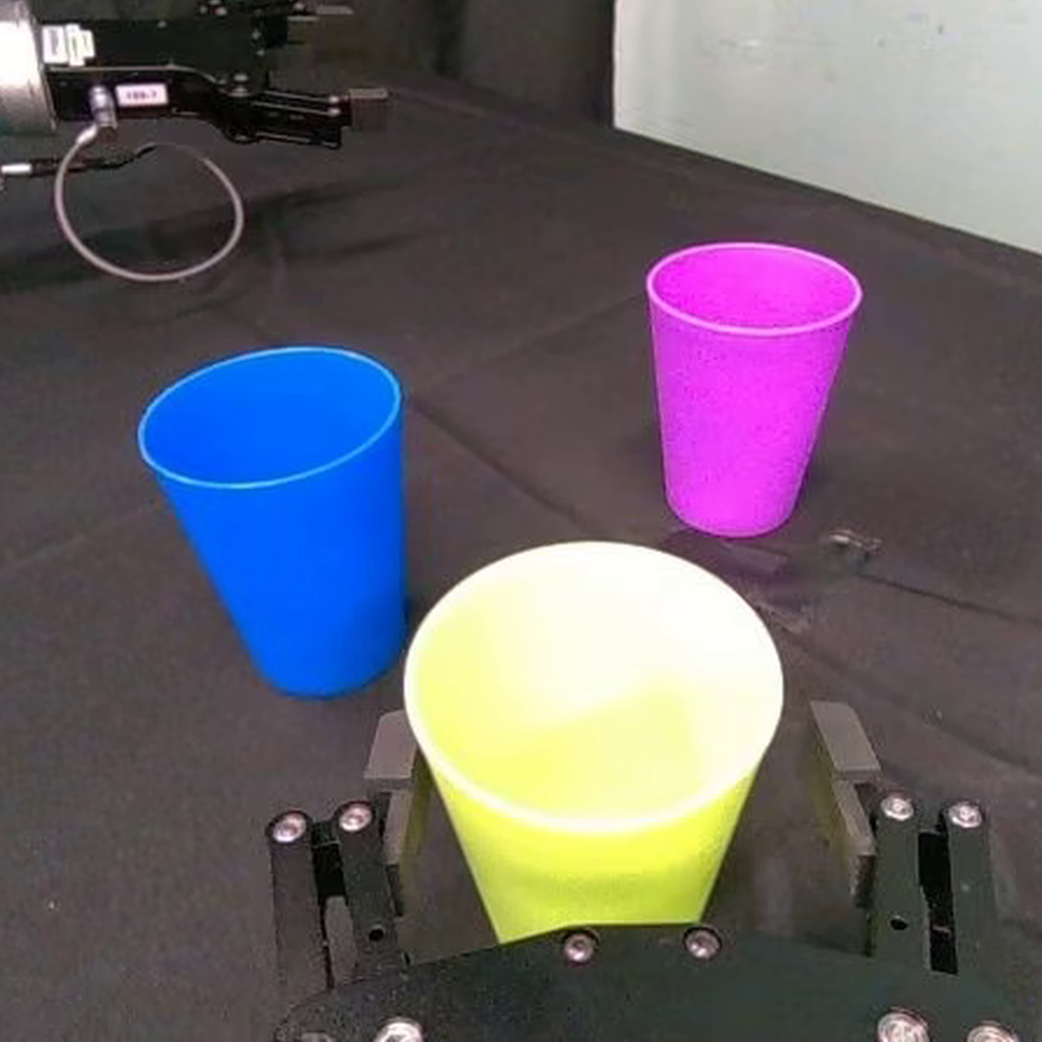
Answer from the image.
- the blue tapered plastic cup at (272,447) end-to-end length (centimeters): 9
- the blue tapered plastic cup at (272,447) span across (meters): 0.05
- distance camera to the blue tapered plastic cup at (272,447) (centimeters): 26
